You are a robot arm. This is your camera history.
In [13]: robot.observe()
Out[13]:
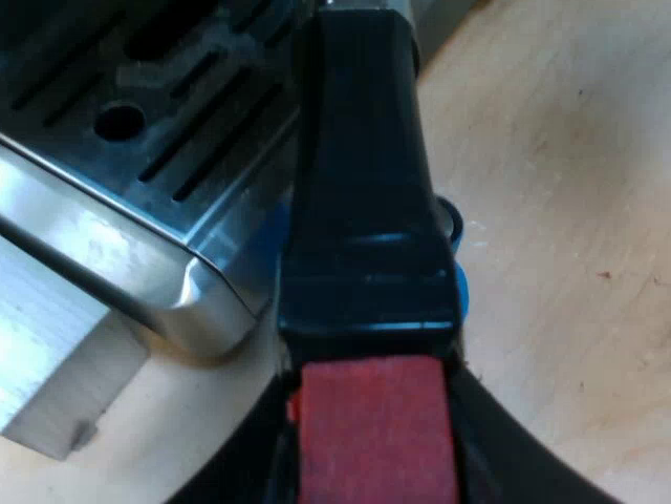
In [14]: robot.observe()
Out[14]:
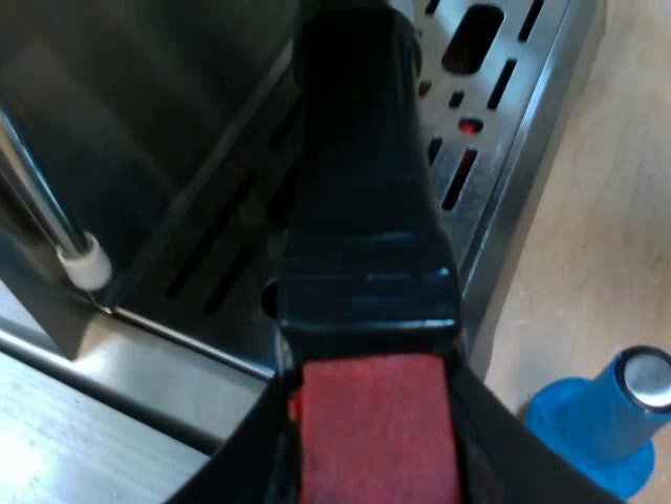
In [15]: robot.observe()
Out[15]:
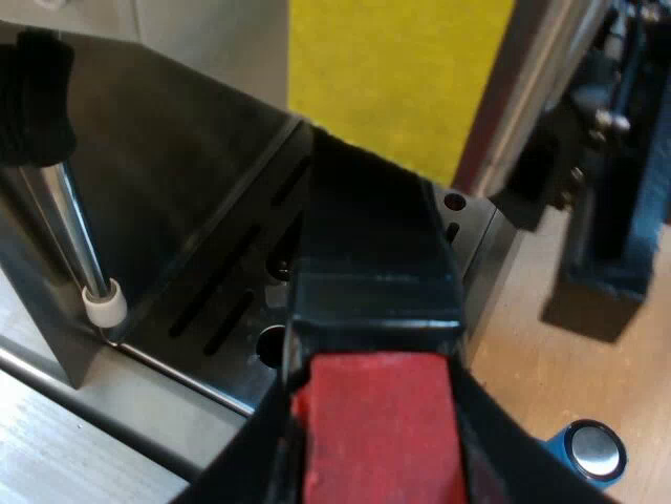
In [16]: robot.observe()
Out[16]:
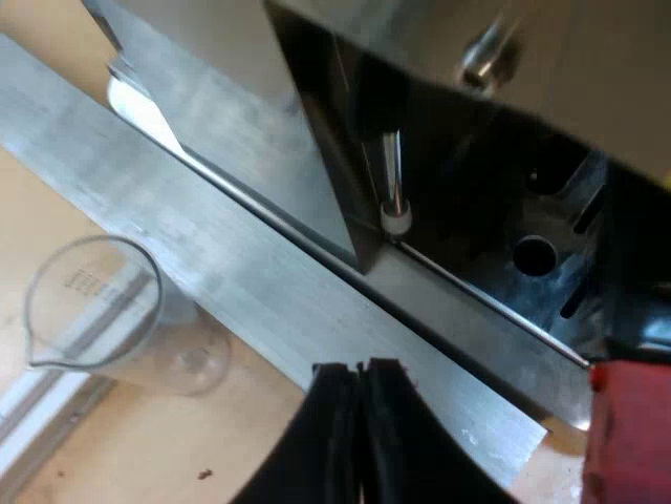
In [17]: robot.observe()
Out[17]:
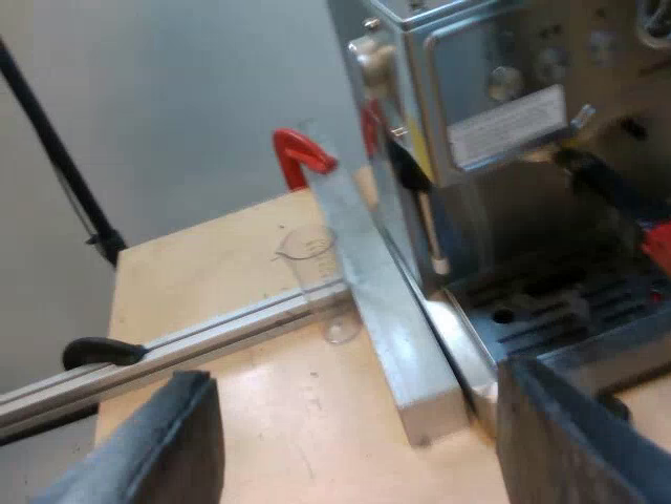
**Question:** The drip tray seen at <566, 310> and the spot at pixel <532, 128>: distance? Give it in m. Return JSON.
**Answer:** {"estimate_m": 0.188}

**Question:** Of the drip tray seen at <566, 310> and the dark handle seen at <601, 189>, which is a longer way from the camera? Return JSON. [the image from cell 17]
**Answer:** {"estimate": "drip tray"}

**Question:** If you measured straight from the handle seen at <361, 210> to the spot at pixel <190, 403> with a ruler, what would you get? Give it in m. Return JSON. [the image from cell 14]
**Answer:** {"estimate_m": 0.131}

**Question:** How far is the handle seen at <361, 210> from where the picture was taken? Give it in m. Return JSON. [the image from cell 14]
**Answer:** {"estimate_m": 0.105}

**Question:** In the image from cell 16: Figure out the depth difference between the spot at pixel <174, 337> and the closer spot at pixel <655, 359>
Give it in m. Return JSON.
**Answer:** {"estimate_m": 0.111}

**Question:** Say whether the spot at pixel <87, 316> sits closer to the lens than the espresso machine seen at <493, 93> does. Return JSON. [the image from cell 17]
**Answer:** {"estimate": false}

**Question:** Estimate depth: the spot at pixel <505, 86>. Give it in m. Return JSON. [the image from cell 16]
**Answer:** {"estimate_m": 0.121}

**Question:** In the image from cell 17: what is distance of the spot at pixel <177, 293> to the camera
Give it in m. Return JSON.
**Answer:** {"estimate_m": 0.756}

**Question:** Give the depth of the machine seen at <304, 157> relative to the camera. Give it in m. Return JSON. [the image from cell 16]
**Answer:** {"estimate_m": 0.226}

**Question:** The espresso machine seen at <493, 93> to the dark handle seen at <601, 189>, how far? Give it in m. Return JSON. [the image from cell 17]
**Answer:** {"estimate_m": 0.092}

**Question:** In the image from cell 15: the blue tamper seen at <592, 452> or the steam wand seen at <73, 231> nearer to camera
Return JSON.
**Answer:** {"estimate": "steam wand"}

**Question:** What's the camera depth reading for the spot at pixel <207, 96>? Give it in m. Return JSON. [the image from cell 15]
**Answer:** {"estimate_m": 0.235}

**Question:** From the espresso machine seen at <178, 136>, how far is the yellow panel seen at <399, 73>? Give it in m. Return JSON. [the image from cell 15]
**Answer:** {"estimate_m": 0.166}

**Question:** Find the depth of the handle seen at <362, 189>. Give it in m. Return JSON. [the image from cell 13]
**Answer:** {"estimate_m": 0.108}

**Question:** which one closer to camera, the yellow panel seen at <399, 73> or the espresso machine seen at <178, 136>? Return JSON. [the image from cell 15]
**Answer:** {"estimate": "yellow panel"}

